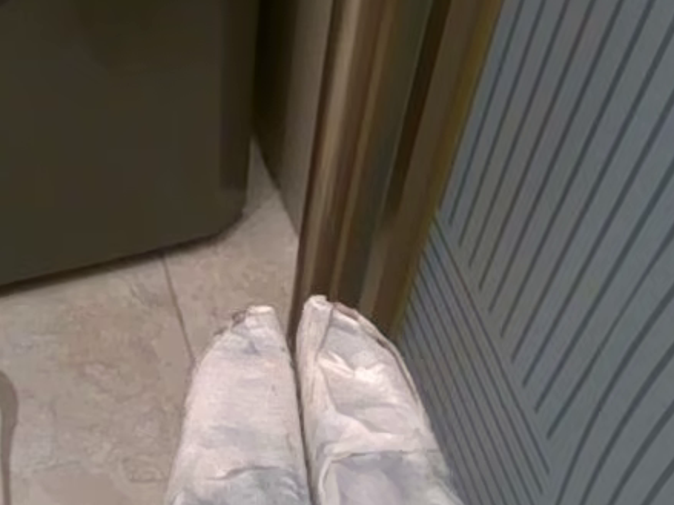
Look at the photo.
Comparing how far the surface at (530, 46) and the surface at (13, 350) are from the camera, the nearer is the surface at (530, 46).
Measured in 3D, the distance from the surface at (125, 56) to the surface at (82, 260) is 9 in.
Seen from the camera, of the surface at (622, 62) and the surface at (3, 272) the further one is the surface at (3, 272).
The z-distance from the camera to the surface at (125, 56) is 29 in.
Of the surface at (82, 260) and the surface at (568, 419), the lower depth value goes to the surface at (568, 419).
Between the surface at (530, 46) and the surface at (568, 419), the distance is 5 in.
